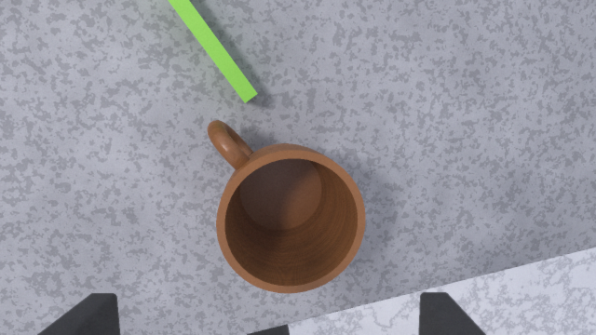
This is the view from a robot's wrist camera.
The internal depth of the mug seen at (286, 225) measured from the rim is 70 mm.
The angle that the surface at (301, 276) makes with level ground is 89 deg.
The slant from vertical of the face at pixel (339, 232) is 3 deg.
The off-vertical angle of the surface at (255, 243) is 6 deg.
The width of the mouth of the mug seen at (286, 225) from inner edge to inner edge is 70 mm.
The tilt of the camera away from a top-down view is 13 deg.
